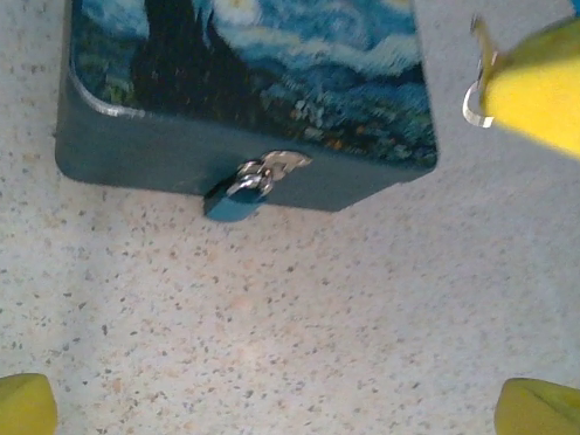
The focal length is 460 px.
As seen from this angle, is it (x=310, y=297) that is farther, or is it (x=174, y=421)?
(x=310, y=297)

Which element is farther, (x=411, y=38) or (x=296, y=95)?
(x=411, y=38)

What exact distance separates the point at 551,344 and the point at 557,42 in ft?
0.961

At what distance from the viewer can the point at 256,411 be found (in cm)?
22.1

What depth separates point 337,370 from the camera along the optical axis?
254mm

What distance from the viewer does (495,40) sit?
1.529 feet

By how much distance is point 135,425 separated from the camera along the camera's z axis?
190 millimetres

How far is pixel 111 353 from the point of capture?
19.3 centimetres

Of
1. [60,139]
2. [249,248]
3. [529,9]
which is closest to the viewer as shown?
[60,139]

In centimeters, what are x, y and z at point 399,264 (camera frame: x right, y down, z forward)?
(7.2, 3.2, 30.4)

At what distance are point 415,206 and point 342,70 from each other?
0.146 metres

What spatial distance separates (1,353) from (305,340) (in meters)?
0.145

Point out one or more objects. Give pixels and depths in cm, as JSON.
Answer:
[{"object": "small metal hasp", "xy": [278, 164], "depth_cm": 20.1}, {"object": "blue tin", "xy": [244, 23], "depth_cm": 18.8}, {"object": "speckled table", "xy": [244, 338], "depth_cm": 23.0}, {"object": "padlock", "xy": [236, 197], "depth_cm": 21.9}]

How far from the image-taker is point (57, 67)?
217 mm

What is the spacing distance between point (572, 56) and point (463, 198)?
0.749 feet

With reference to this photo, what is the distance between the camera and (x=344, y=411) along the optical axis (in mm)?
248

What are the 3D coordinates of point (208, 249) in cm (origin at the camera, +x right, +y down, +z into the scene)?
(-4.2, 1.7, 23.3)

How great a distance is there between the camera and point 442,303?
0.315m
